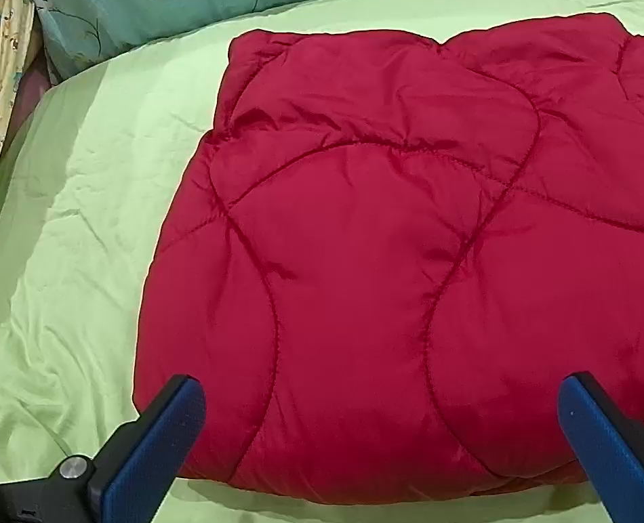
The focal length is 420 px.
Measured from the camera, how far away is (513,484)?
146 mm

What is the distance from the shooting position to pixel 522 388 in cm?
13.0

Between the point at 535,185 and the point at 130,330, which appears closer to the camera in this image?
the point at 535,185

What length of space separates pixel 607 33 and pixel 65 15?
681 millimetres

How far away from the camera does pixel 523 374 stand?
131 millimetres

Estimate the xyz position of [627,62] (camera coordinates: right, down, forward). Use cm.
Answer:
(19.4, -13.2, 19.6)

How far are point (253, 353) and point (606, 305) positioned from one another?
0.463ft

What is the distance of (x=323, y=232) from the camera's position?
183 millimetres

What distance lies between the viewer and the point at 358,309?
0.162 m

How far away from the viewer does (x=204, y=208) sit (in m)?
0.220

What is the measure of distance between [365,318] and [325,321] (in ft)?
0.051

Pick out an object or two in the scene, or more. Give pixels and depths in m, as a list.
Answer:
- red quilted padded garment [468, 246]: 0.164 m
- light green sheet [63, 246]: 0.361 m

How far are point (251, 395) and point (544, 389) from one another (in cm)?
11.1

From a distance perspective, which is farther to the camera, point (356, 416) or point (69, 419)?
point (69, 419)

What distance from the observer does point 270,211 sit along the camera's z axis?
199mm

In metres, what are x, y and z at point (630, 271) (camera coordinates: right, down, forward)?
(0.121, 0.004, 0.133)

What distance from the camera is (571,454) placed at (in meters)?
0.127

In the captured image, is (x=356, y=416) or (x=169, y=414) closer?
(x=169, y=414)
